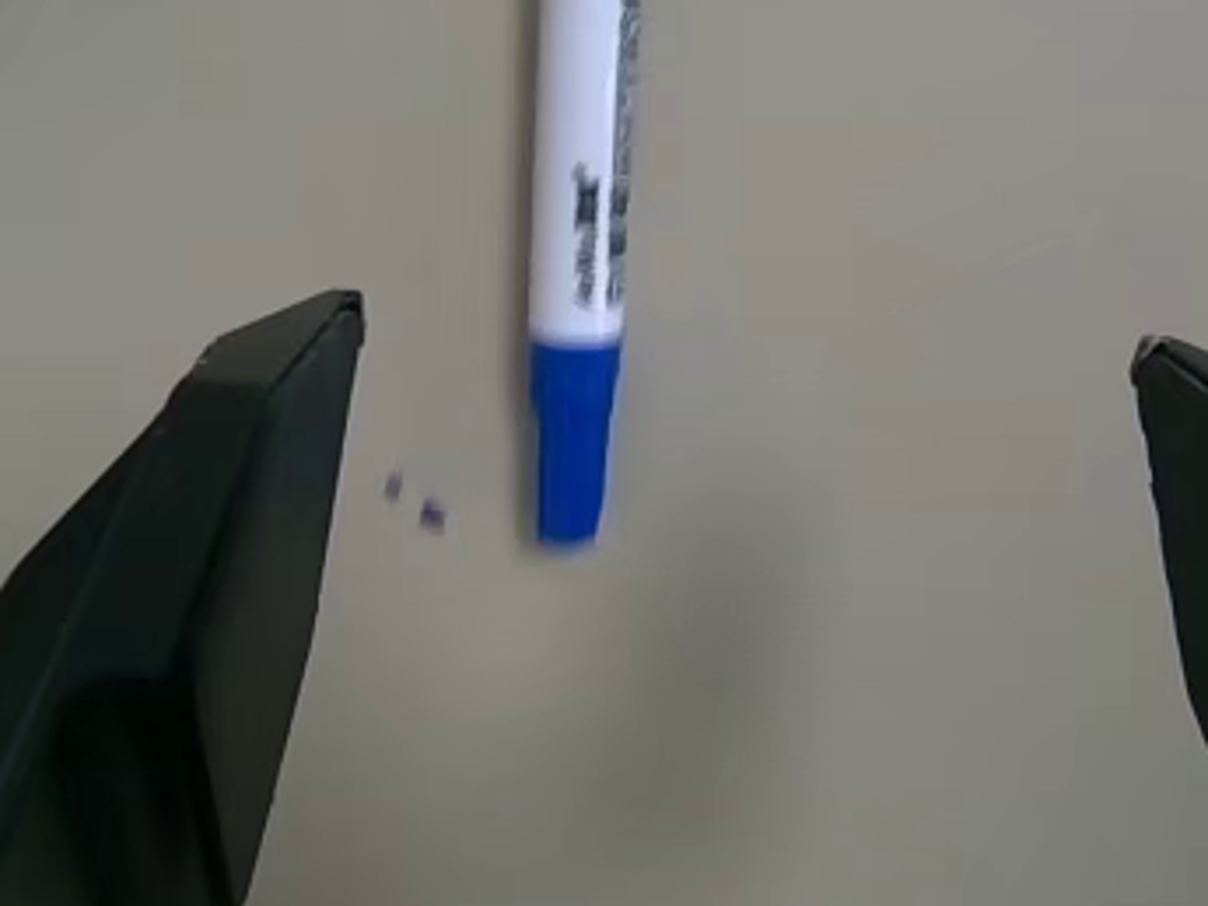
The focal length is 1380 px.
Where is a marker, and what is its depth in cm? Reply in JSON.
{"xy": [593, 47], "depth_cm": 19.2}
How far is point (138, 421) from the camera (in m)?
0.23
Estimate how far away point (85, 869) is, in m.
0.08
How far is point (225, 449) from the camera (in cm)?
9.7
